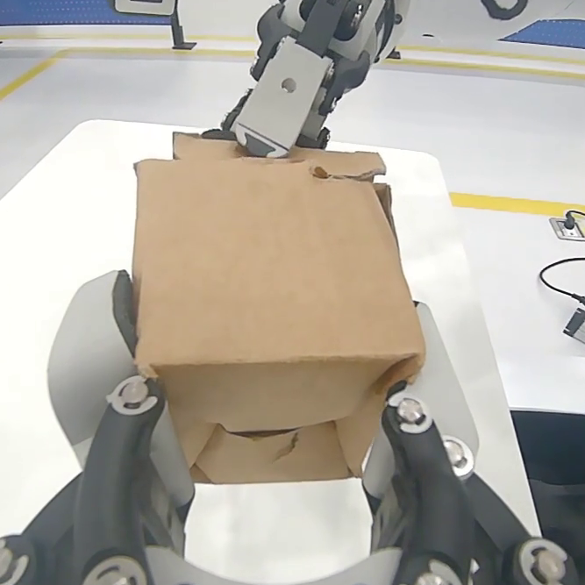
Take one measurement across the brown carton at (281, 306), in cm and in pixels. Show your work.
True size ≈ 7.3 cm
Opposite edges: (137, 311), (412, 302)
Size in pixels = √((412 - 137)² + (311 - 302)²) = 275 px
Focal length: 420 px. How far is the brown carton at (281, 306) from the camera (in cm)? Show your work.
Depth = focal length · true size / size in pixels = 420 · 7.3 / 275 = 11.1 cm
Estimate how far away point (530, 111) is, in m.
2.181
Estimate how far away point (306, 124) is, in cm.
17.6
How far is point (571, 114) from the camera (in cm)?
215.3
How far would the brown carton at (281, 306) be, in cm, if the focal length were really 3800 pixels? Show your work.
Depth = focal length · true size / size in pixels = 3800 · 7.3 / 275 = 100.9 cm
